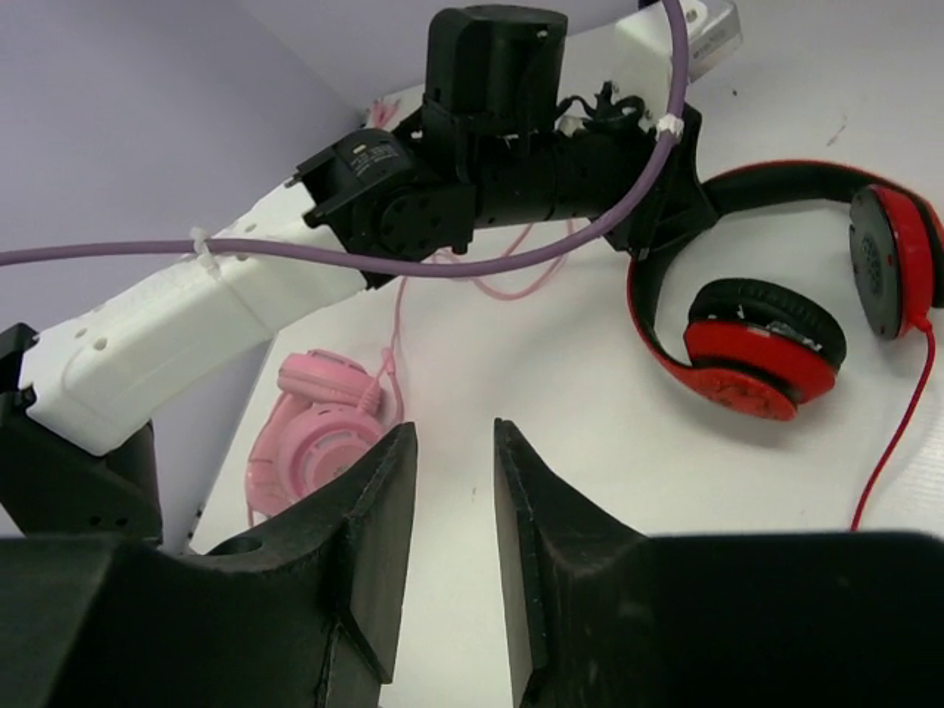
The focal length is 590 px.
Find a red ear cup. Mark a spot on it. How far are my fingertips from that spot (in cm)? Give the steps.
Where the fingertips would meet: at (454, 434), depth ~ 14.9 cm
Red ear cup: at (890, 239), depth ~ 28.9 cm
Forward = object depth - fingertip depth = 28.9 - 14.9 = 14.0 cm
Right of the fingertips ~ 21.3 cm
Down from the fingertips ~ -7.9 cm
Straight-line distance = sqrt(forward**2 + right**2 + down**2) = sqrt(14.0**2 + 21.3**2 + (-7.9)**2) = 26.7 cm
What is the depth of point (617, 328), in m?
0.46
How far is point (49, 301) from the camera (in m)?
0.68
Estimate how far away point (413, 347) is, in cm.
61.2
